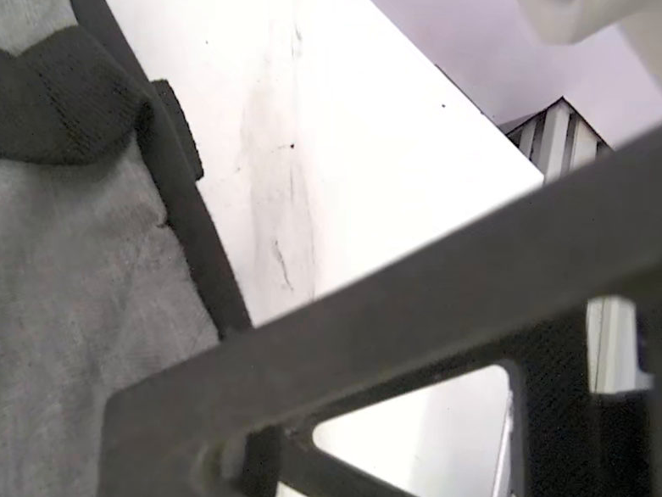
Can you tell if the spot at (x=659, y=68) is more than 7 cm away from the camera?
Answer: Yes
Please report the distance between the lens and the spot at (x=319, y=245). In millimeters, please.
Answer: Its depth is about 254 mm.
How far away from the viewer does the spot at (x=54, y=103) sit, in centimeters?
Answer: About 15.4 cm from the camera.
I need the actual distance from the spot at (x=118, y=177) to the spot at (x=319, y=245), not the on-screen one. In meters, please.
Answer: Straight line: 0.104 m.
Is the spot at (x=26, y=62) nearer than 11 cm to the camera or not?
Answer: No
